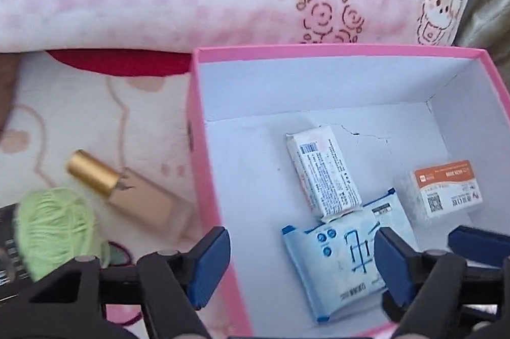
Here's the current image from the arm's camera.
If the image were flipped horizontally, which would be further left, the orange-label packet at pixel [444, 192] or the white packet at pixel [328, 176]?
the orange-label packet
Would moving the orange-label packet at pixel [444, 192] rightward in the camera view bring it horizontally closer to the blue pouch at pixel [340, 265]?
no
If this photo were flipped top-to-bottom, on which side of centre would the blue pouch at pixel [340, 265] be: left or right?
right
